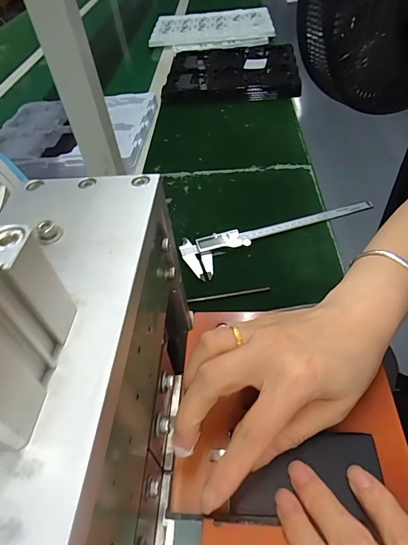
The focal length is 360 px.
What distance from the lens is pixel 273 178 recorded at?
0.605 meters

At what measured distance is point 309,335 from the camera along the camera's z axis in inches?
8.54

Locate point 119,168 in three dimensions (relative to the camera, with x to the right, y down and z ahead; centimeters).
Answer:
(-11.7, -14.7, 50.1)

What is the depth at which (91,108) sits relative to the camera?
0.436 meters

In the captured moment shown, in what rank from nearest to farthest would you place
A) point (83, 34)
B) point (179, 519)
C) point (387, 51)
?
1. point (179, 519)
2. point (83, 34)
3. point (387, 51)

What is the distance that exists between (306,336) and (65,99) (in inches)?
15.67

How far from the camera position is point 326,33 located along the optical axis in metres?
0.534

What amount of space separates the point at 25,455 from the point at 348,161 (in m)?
1.035

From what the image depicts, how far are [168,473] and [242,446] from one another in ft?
0.192

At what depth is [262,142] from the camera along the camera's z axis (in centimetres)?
69.0

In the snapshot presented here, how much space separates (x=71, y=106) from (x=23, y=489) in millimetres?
440

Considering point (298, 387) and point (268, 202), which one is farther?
point (268, 202)

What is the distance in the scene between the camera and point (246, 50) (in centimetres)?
96.0

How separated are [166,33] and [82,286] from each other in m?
1.247

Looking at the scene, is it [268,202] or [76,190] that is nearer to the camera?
[76,190]

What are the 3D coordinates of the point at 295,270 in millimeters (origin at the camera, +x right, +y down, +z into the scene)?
(118, -4, 460)

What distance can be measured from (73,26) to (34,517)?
1.438 feet

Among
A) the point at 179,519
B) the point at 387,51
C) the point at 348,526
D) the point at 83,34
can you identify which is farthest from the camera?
the point at 387,51

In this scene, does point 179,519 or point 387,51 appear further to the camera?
point 387,51

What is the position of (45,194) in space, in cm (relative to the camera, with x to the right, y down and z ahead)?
(-8.5, -4.2, 19.4)

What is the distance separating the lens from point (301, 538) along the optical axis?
177mm

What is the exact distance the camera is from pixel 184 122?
2.423 ft

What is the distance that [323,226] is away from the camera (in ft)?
1.672
